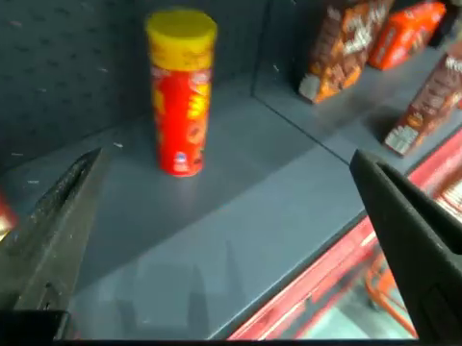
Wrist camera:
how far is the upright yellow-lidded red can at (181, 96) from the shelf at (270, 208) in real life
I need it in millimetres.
Best guess: 186 millimetres.
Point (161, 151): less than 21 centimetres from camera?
No
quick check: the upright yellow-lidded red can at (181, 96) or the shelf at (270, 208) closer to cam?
Closer: the upright yellow-lidded red can
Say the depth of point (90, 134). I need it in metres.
0.415 metres.
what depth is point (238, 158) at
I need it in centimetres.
Approximately 48.2 centimetres.
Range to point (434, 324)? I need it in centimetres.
That's 8.3 centimetres.
